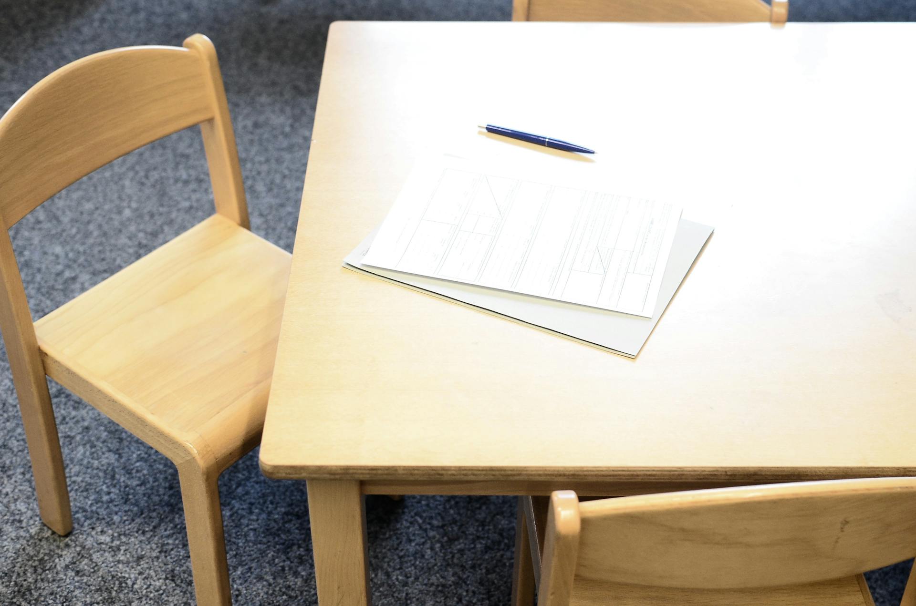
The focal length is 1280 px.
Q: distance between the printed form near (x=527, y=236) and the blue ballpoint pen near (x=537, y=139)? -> about 0.17 m
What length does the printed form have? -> about 0.29 m
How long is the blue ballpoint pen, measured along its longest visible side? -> about 0.13 m
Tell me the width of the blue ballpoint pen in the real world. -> about 0.01 m
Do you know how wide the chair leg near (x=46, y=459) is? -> about 0.04 m
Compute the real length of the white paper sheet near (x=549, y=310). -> about 0.32 m
